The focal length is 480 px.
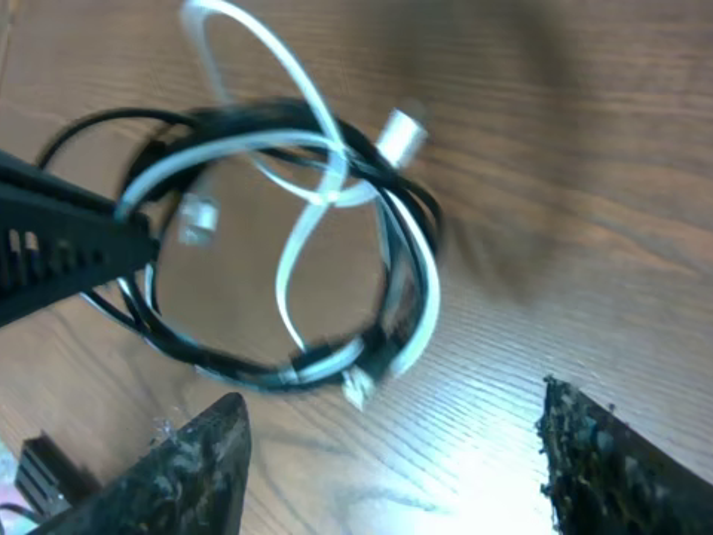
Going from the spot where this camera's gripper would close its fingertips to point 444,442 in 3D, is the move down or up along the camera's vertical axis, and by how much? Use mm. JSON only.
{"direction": "down", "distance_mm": 77}

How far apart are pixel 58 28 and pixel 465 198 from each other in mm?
669

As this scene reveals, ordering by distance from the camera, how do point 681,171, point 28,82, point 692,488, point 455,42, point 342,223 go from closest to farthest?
point 692,488 < point 681,171 < point 455,42 < point 342,223 < point 28,82

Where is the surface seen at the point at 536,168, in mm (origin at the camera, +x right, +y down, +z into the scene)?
(108, -59, 281)

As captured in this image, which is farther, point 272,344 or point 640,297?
point 272,344

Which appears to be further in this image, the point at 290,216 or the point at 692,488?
the point at 290,216

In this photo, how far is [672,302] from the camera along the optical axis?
0.775 ft

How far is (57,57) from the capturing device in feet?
2.21

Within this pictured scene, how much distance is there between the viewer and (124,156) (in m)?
0.56

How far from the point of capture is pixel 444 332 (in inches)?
12.22

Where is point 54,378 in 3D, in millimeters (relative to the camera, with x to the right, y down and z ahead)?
(-376, 138, 618)

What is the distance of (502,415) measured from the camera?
0.28 metres

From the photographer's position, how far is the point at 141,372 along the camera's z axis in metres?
0.51

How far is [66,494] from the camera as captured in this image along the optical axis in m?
0.54

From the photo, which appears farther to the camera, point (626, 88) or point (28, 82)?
point (28, 82)

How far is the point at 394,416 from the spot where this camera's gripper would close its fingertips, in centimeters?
24.4

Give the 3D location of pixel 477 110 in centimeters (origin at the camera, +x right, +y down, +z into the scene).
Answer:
(7.8, -10.1, 30.6)

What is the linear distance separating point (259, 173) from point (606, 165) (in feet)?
0.91

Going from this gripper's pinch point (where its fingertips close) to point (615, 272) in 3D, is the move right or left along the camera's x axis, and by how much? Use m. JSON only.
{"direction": "right", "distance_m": 0.135}

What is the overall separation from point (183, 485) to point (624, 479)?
61 mm

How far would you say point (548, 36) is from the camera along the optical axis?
11.10 inches

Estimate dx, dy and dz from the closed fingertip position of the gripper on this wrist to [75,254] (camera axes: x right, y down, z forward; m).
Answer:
(-0.103, -0.039, 0.078)

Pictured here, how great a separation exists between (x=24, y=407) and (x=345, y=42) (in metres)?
0.63

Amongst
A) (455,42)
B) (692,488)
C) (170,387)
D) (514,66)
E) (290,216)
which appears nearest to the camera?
(692,488)

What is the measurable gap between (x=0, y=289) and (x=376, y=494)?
0.857 ft

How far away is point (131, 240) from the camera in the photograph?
0.18m

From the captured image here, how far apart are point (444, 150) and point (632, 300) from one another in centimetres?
14.7
